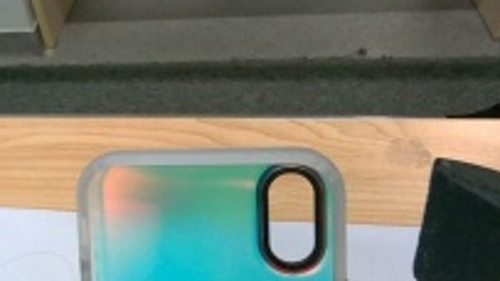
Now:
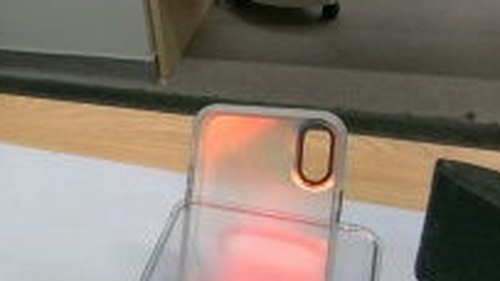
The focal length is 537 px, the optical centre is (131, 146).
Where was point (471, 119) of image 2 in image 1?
[363, 55]
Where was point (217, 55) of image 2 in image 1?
[103, 17]
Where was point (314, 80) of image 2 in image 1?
[206, 32]
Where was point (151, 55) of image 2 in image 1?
[31, 25]
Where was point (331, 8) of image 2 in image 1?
out of view
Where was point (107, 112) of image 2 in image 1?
out of view
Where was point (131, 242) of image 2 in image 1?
out of view
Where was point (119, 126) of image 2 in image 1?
out of view
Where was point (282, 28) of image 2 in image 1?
out of view
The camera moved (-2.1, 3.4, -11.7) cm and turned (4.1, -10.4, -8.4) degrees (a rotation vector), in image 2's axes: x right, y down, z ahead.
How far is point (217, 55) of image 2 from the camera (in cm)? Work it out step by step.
Same point in image 1: (103, 17)
Lens distortion: small
Corrected for the turn = (103, 17) rotated by (-4.1, 10.4, 8.4) degrees = (217, 60)
Disparity in y = 60 − 55 = 5 px, too small to triangulate
Depth ≈ 175.8 cm
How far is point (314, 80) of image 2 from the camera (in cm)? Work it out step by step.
Same point in image 1: (206, 32)
Lens distortion: small
Corrected for the turn = (206, 32) rotated by (-4.1, 10.4, 8.4) degrees = (321, 87)
Disparity in x = 321 − 314 = 7 px, too small to triangulate
Depth ≈ 157.2 cm
